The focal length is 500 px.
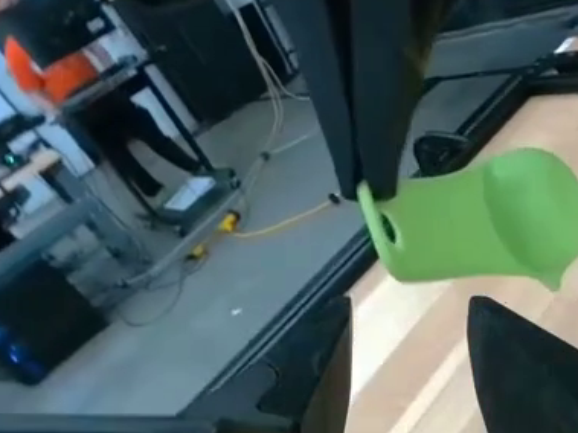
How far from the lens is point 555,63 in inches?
25.14

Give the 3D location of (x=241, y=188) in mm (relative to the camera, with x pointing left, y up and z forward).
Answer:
(310, 193, 3514)

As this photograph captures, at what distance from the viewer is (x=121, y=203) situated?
3.654 m

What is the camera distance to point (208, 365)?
2.064 m

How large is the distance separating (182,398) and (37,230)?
137.5 centimetres

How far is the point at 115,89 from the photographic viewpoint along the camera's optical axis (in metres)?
3.258

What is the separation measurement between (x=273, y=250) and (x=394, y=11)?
2.487 m

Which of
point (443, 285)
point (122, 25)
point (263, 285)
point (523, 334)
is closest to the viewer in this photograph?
point (523, 334)

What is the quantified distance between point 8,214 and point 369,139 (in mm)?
3079

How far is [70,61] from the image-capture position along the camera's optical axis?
3.070 m

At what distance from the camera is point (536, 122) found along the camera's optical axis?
58.3 cm

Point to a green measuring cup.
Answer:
[482, 224]

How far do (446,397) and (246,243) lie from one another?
248.9 centimetres

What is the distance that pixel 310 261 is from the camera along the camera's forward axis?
232.4 centimetres

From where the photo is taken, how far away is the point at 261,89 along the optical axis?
471.7 centimetres

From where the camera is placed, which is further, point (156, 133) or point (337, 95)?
point (156, 133)

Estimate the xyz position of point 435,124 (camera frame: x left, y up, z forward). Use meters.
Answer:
(-0.852, 0.536, 2.783)

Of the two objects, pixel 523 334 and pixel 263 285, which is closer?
pixel 523 334
